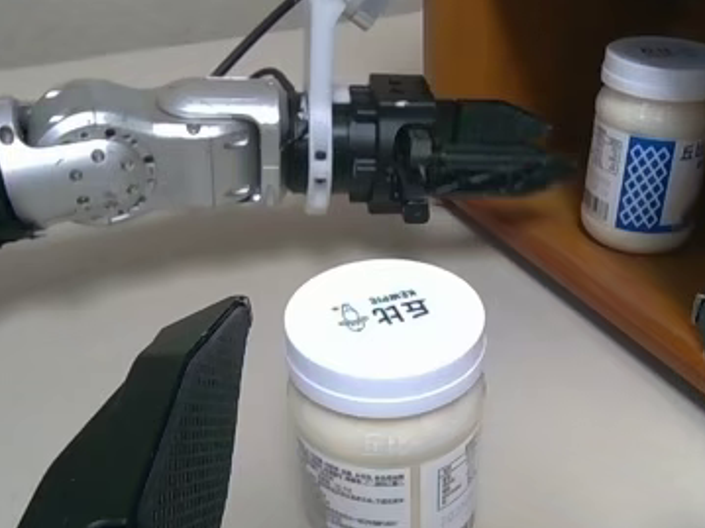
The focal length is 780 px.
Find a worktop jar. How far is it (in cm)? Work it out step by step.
Location: (383, 332)
Edges: (296, 434), (480, 425)
Size in the image = √((480 − 296)² + (434 − 425)²) = 184 px
Physical size ≈ 4.9 cm
Distance = focal length × physical size ÷ size in the image = 780 × 4.9 ÷ 184 = 20.8 cm
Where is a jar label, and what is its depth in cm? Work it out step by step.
Location: (645, 181)
Edges: (588, 173), (698, 191)
Size in the image = √((698 − 588)² + (191 − 173)²) = 111 px
Physical size ≈ 4.7 cm
Distance = focal length × physical size ÷ size in the image = 780 × 4.7 ÷ 111 = 33.0 cm
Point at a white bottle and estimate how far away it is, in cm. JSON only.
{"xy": [662, 81], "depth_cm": 30.2}
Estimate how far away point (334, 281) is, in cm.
21.4
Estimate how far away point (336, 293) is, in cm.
20.9
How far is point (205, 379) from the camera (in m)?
0.090
